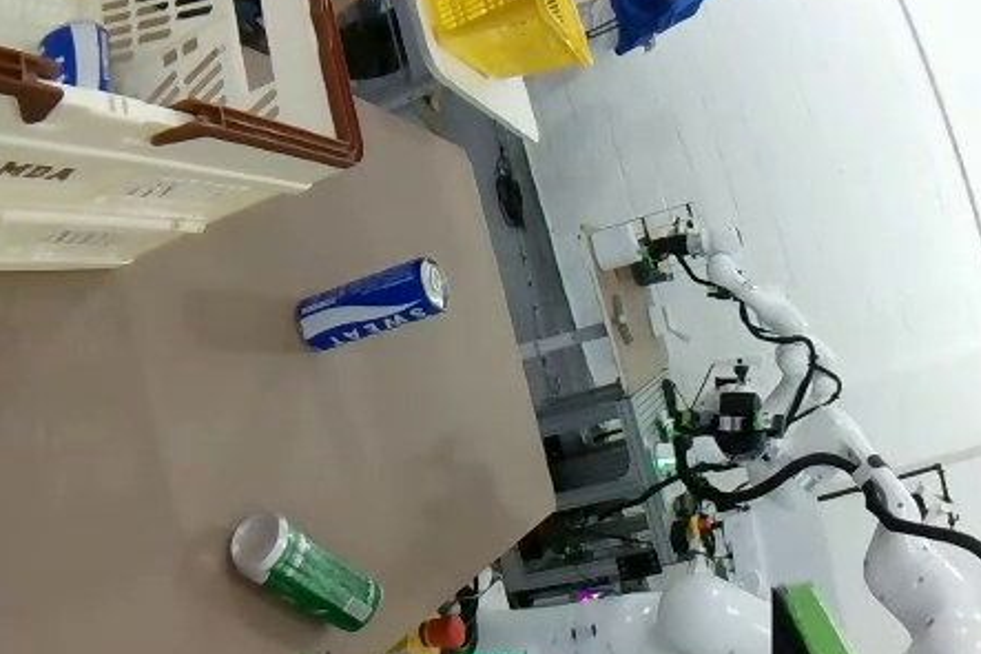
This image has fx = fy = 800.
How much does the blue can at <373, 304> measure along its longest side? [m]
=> 0.143m
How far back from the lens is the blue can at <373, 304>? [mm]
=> 697mm
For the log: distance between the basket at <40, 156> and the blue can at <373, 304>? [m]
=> 0.418m
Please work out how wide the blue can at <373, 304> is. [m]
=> 0.050m
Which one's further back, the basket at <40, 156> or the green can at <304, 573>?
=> the green can
